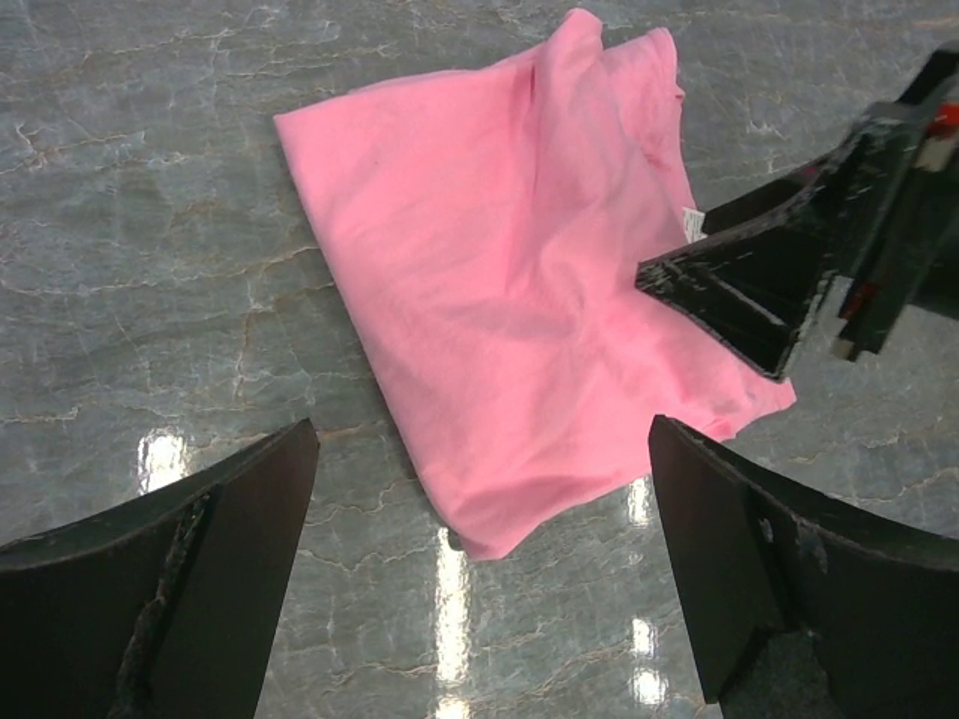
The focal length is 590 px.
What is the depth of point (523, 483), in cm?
29.1
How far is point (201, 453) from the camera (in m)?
0.269
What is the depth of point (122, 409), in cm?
26.1
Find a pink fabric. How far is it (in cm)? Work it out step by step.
Pixel: (487, 205)
Endpoints: (469, 72), (617, 485)
Size in the image = √((617 - 469)² + (485 - 72)²) = 439 px
Real size ≈ 23.1 cm
Distance = focal length × real size / size in the image = 590 × 23.1 / 439 = 31.0 cm
